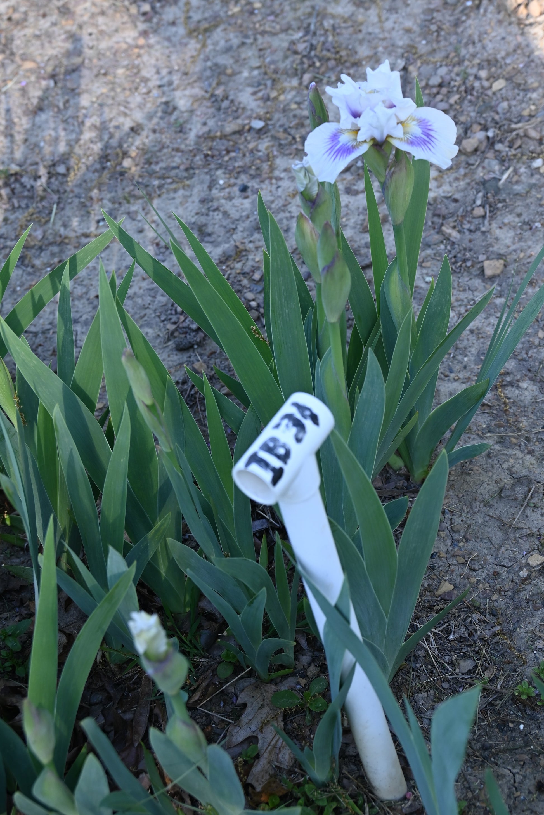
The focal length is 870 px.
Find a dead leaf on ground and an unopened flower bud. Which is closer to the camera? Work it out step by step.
Dead leaf on ground: pixel (262, 730), depth ≈ 60.5 cm
Unopened flower bud: pixel (146, 398), depth ≈ 49.7 cm
Compare the depths: 49.7 < 60.5
Closer to the camera: unopened flower bud
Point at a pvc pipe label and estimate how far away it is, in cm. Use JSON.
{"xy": [283, 448], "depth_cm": 42.8}
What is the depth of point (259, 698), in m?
0.62
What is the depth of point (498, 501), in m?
0.74
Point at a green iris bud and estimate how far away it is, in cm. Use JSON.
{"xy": [332, 275], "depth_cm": 50.6}
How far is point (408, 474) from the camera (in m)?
0.79
